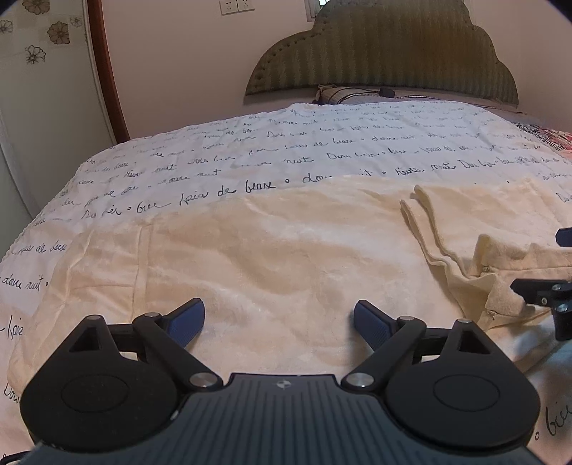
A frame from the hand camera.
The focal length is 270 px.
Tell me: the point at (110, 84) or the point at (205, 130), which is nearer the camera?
The point at (205, 130).

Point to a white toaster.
Not found.

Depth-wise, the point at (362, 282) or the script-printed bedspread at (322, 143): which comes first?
The point at (362, 282).

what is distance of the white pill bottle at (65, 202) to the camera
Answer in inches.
Not visible.

